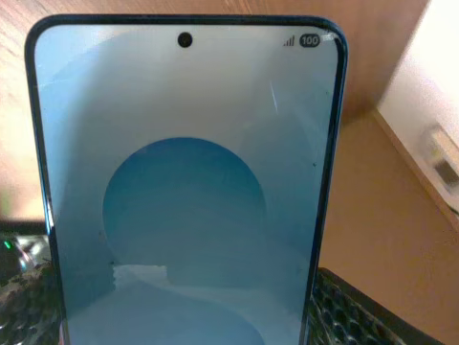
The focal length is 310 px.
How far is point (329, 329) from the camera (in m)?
0.084
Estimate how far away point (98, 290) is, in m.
0.091
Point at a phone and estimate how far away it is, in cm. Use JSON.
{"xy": [186, 102], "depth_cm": 7.8}
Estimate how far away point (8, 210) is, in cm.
49.1
